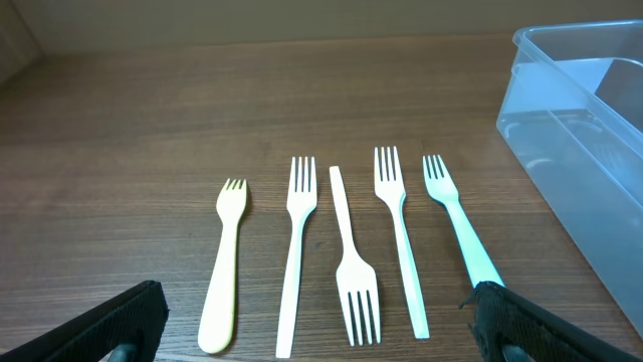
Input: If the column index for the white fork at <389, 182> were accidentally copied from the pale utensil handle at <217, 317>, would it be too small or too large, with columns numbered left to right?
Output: Too small
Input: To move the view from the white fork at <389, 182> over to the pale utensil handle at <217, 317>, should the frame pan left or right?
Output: Left
